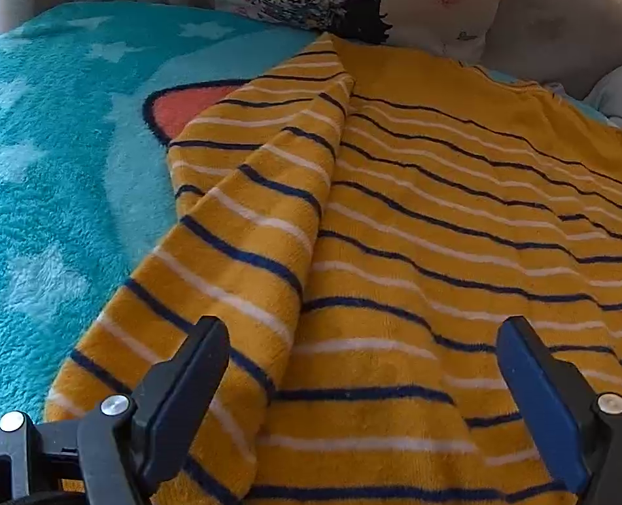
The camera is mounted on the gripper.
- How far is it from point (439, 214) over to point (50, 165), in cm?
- about 25.8 centimeters
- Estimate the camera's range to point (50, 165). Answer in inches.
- about 8.9 inches
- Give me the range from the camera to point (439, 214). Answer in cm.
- about 23.4 centimeters
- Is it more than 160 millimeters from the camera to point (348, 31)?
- yep
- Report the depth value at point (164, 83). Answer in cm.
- about 30.2 centimeters
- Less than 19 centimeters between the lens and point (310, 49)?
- nope
